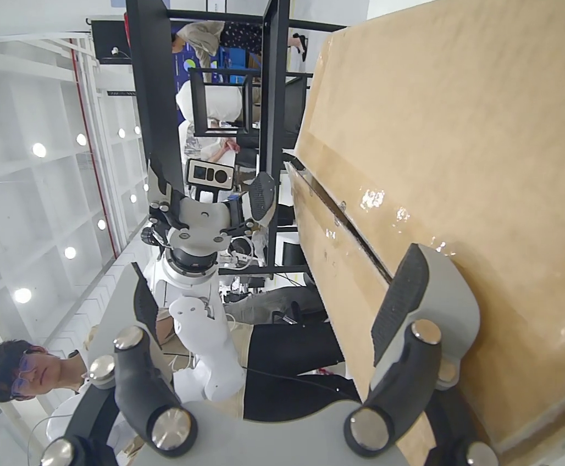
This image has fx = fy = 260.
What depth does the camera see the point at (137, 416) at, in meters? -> Approximately 0.061 meters.
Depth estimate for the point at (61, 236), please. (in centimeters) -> Approximately 394.6 centimeters.
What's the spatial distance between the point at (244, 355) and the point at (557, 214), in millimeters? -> Approximately 822 millimeters.
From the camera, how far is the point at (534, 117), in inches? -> Approximately 2.6 inches.
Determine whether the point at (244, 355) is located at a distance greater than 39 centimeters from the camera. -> Yep.
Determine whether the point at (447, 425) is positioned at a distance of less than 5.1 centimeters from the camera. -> Nope.
